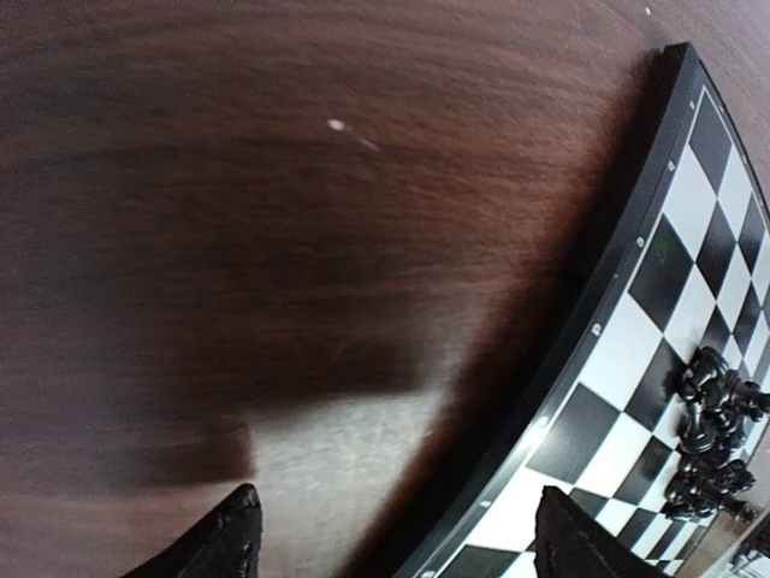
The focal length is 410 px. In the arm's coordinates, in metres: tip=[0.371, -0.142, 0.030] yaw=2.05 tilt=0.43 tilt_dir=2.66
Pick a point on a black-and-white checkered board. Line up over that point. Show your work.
Black-and-white checkered board: pixel (696, 292)
Where the gripper would land: (373, 465)
Gap right in the picture ≈ 0.127 m
Gap up in the picture ≈ 0.049 m
Picture right, in the arm's axes = (cos(yaw), sin(yaw)) = (cos(2.05), sin(2.05)) = (-0.461, 0.887)
Picture up, in the arm's axes = (-sin(yaw), cos(yaw)) = (-0.887, -0.461)
Move = gap right · picture right + gap up · picture up = 0.127 · (-0.461, 0.887) + 0.049 · (-0.887, -0.461) = (-0.102, 0.090) m
Goal = tip + move = (0.371, -0.142) + (-0.102, 0.090) = (0.269, -0.052) m
Distance to move = √((-0.102)² + 0.090²) = 0.136 m
Lined up before the move (within 0.02 m)? 0.136 ≥ 0.02, so no
